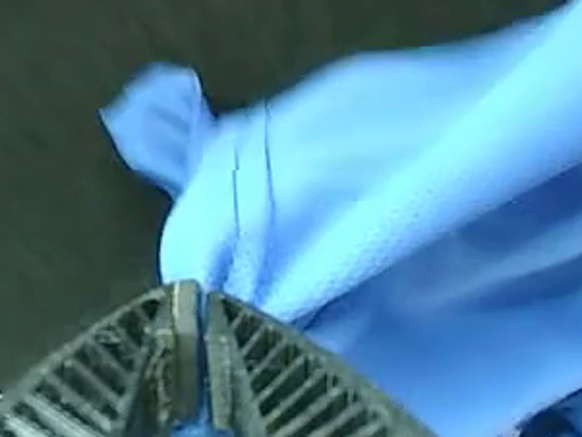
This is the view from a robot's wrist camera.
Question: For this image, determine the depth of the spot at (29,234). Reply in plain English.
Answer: The z-distance from the camera to the spot at (29,234) is 0.322 metres.

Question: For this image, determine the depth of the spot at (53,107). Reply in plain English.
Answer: The z-distance from the camera to the spot at (53,107) is 0.319 metres.

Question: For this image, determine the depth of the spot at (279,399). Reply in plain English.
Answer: The z-distance from the camera to the spot at (279,399) is 0.112 metres.

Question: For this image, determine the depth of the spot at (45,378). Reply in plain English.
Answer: The z-distance from the camera to the spot at (45,378) is 0.108 metres.

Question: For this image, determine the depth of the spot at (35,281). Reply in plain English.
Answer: The z-distance from the camera to the spot at (35,281) is 0.322 metres.

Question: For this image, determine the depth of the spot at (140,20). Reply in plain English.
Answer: The z-distance from the camera to the spot at (140,20) is 0.312 metres.

